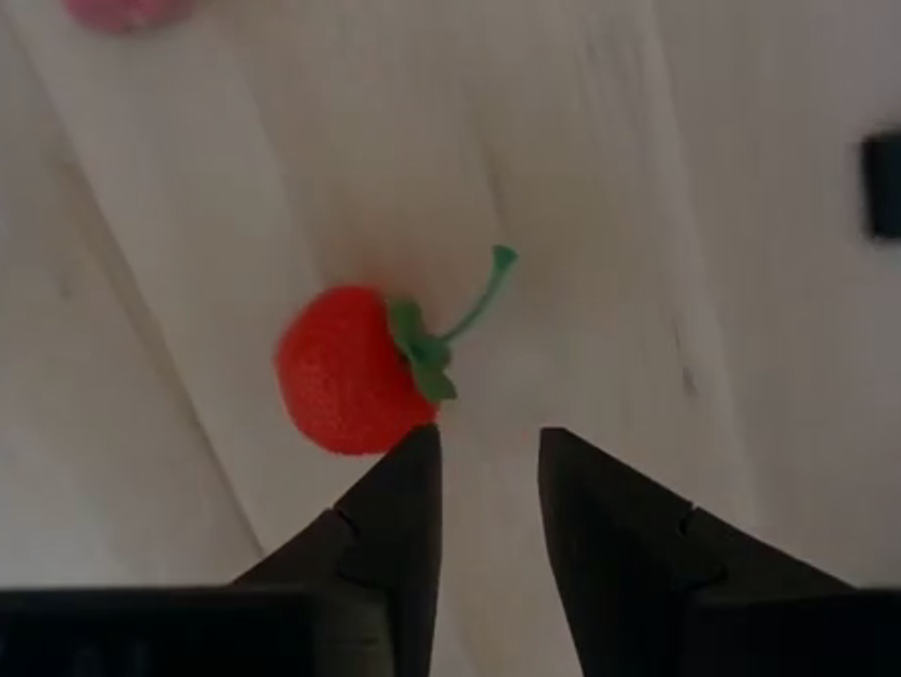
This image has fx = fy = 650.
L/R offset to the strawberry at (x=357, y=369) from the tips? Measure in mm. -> 27 mm left to line up with the strawberry at (x=357, y=369).
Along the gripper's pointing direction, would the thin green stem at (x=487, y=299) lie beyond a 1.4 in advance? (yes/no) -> Yes.
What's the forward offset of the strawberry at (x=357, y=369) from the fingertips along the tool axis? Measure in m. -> Roughly 0.041 m ahead of the tips.
